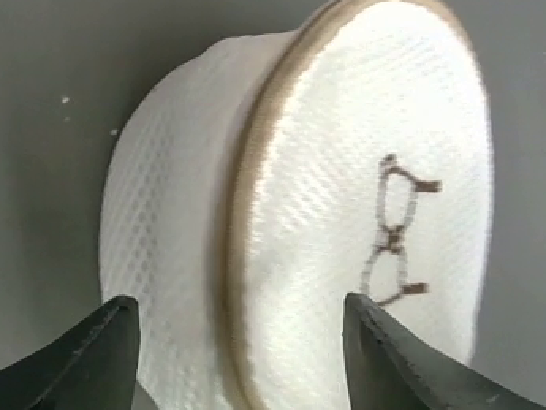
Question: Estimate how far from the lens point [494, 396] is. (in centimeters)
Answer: approx. 8.7 centimeters

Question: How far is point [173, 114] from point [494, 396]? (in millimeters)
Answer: approx. 128 millimeters

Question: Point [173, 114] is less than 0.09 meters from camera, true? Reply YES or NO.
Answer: NO

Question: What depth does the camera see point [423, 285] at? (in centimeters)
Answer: approx. 22.8 centimeters

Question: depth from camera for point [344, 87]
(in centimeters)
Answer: approx. 18.0 centimeters

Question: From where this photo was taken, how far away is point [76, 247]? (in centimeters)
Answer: approx. 22.2 centimeters

